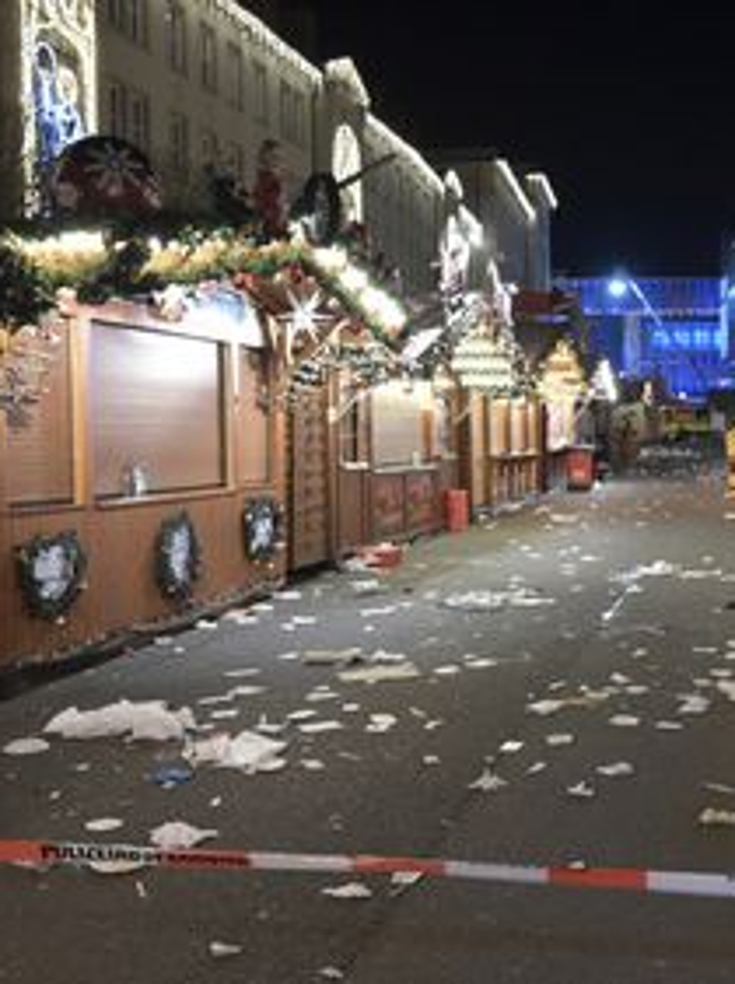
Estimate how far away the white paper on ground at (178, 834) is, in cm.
614.1
